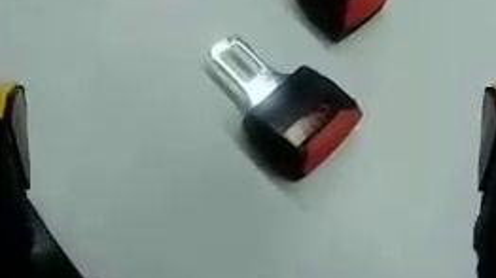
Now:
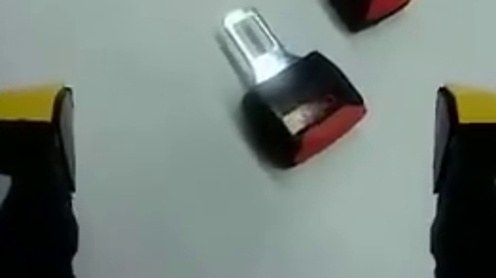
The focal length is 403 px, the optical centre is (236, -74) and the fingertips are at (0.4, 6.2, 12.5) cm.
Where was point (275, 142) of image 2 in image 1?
[281, 157]
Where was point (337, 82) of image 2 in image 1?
[329, 91]
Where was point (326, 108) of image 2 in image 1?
[323, 118]
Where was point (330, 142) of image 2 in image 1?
[333, 149]
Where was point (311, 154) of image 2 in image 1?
[317, 163]
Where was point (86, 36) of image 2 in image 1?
[79, 87]
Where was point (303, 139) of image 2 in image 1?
[308, 149]
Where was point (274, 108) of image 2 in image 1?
[274, 126]
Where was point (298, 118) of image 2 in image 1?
[298, 131]
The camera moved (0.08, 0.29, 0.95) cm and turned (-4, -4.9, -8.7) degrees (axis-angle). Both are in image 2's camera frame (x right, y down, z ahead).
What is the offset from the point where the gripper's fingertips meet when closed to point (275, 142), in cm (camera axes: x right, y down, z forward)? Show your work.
In image 1: (281, 157)
Lens distortion: too large to triangulate
Depth ≈ 18.1 cm
Right of the camera ≈ 1.9 cm
Down from the camera ≈ 10.9 cm
Offset = (right, down, depth) - fingertips = (1.9, 10.9, 18.1) - (0.4, 6.2, 12.5) = (1.5, 4.7, 5.6) cm
Between the fingers? no
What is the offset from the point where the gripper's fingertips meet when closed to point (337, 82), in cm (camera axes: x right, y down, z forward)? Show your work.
In image 1: (329, 91)
Lens distortion: too large to triangulate
Depth ≈ 19.3 cm
Right of the camera ≈ 5.2 cm
Down from the camera ≈ 8.1 cm
Offset = (right, down, depth) - fingertips = (5.2, 8.1, 19.3) - (0.4, 6.2, 12.5) = (4.8, 1.9, 6.8) cm
Between the fingers? no
